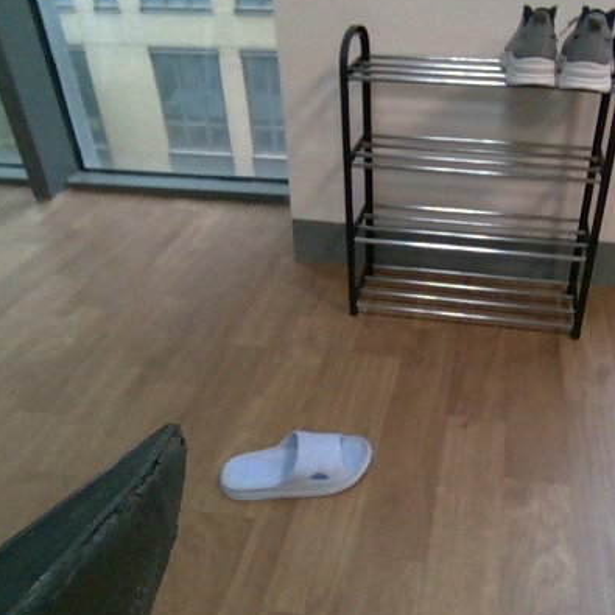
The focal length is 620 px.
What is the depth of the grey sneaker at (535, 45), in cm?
105.4
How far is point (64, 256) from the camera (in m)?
1.51
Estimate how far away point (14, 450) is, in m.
0.94
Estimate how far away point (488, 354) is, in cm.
116.7
